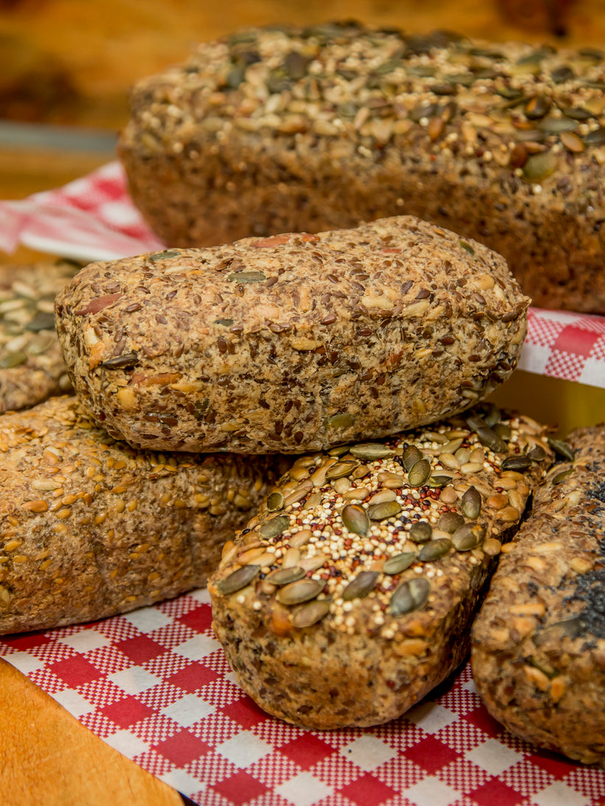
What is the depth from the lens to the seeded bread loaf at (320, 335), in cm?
34.1
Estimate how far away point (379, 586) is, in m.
0.33
